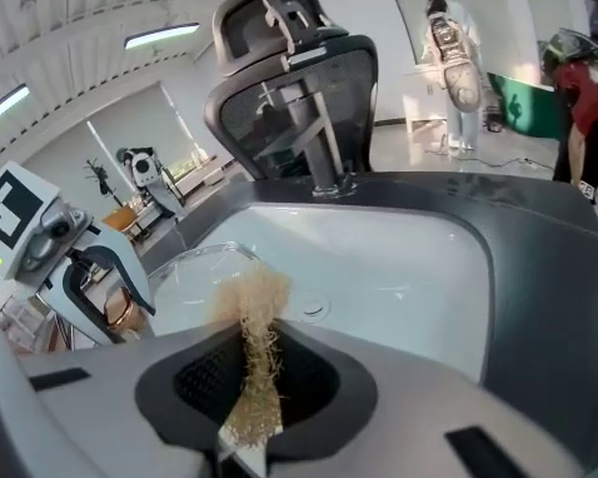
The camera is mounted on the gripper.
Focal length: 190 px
### What's the distance from my viewpoint to pixel (x=288, y=68) in meters? Number only.
0.32

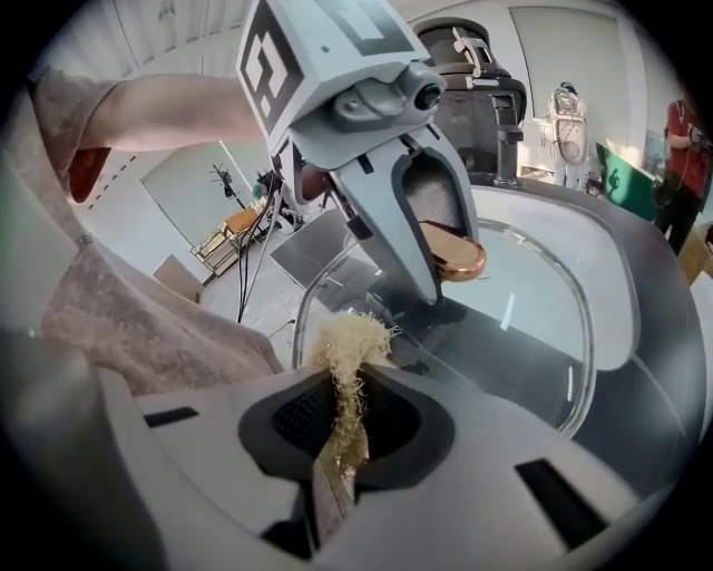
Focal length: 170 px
### What's the distance from my viewpoint to pixel (x=311, y=398) in meters? Number only.
0.07

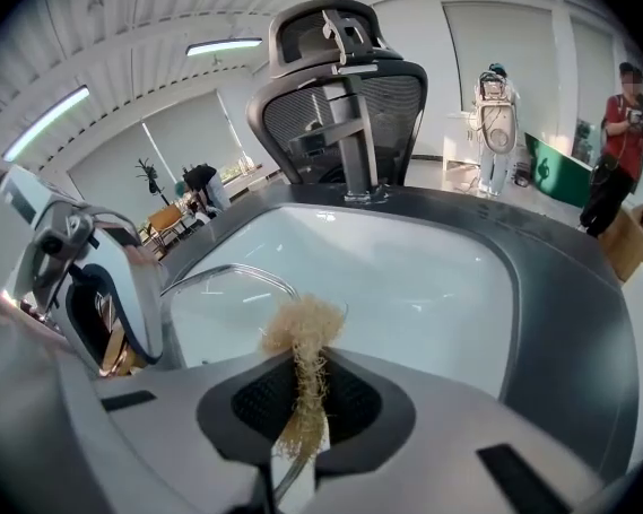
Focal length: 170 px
### What's the distance from my viewpoint to pixel (x=320, y=399) in meters? Number only.
0.08

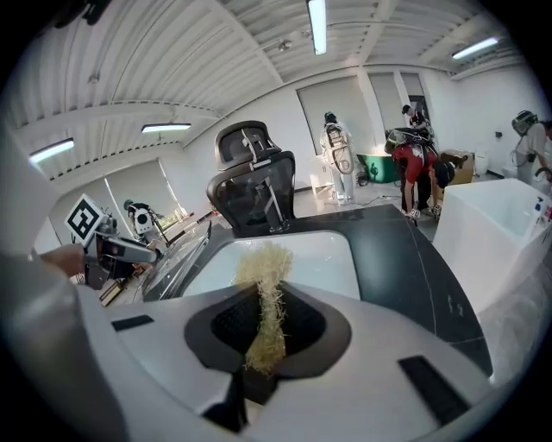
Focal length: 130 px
### What's the distance from my viewpoint to pixel (x=241, y=217) in meters? Number only.
0.64

